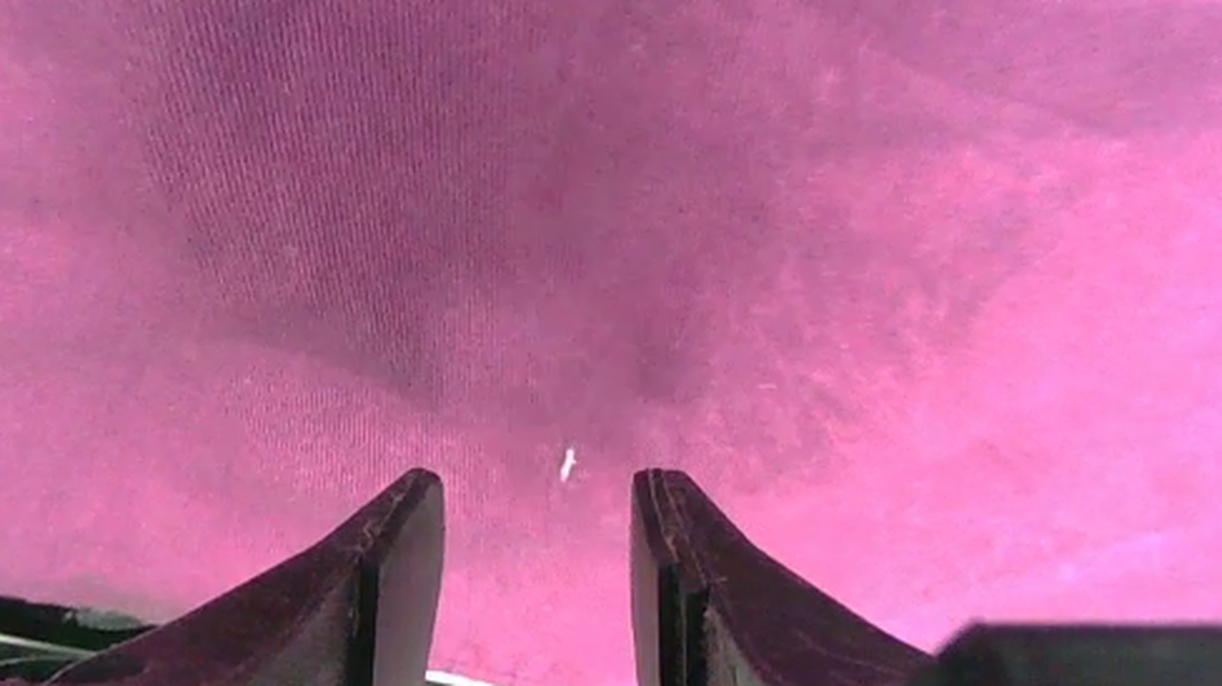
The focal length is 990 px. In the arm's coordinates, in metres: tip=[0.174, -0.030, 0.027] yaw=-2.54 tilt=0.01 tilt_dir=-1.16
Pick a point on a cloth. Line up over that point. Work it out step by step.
Cloth: pixel (877, 143)
Going straight down, the gripper lands at: (535, 404)
Error right in the image ≈ 0.042 m
Error up in the image ≈ 0.052 m
Image right, in the arm's axes = (cos(yaw), sin(yaw)) = (cos(-2.54), sin(-2.54)) = (-0.824, -0.566)
Image up, in the arm's axes = (-sin(yaw), cos(yaw)) = (0.566, -0.824)
Move = error right × image right + error up × image up = 0.042 × (-0.824, -0.566) + 0.052 × (0.566, -0.824) = (-0.005, -0.067) m
New position = tip + move = (0.174, -0.030) + (-0.005, -0.067) = (0.169, -0.097) m
Distance to move = √((-0.005)² + (-0.067)²) = 0.067 m
Lined up to begin with (within 0.02 m)? 0.067 ≥ 0.02, so no
